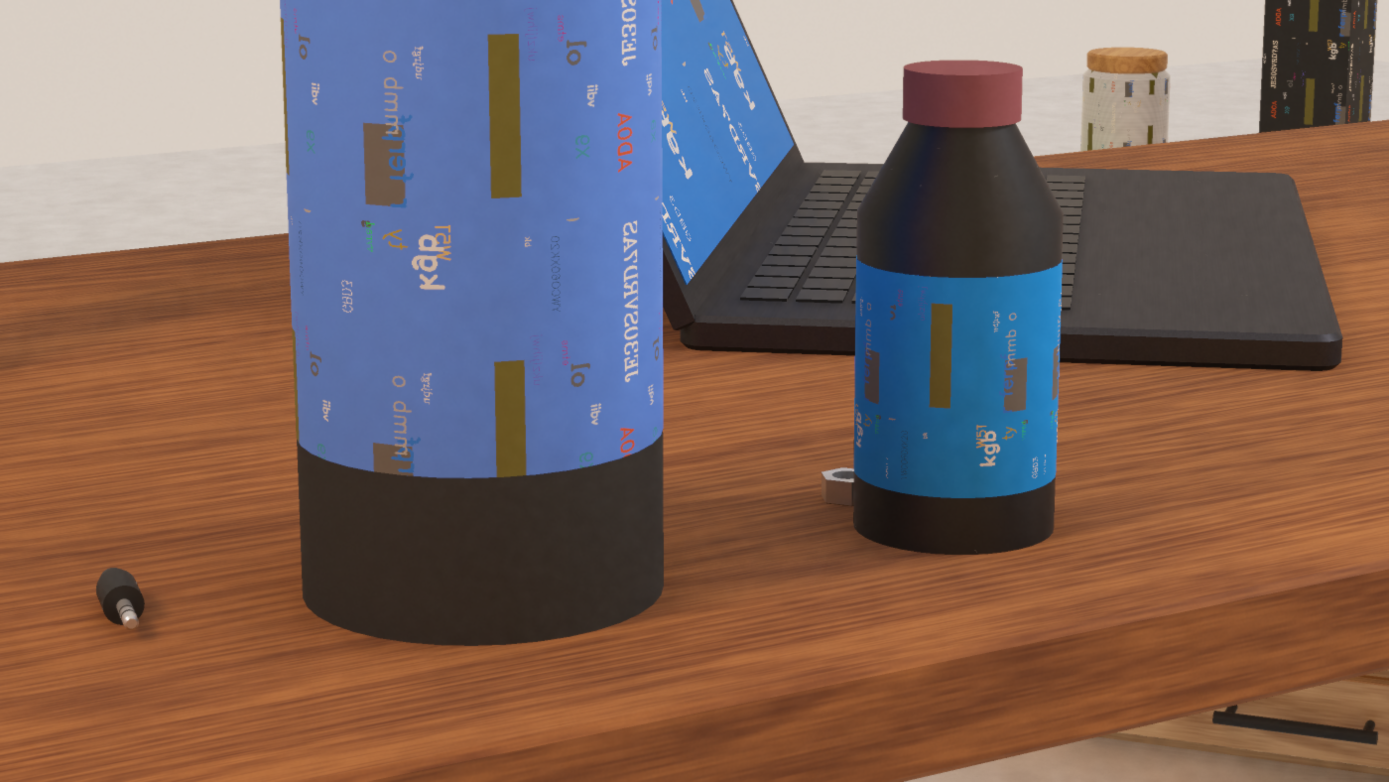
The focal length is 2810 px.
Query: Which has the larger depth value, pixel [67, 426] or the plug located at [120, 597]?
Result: pixel [67, 426]
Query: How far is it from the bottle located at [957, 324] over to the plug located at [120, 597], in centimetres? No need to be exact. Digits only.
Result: 21
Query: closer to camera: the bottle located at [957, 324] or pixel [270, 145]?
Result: bottle located at [957, 324]
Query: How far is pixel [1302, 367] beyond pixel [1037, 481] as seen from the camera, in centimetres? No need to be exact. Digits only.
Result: 19
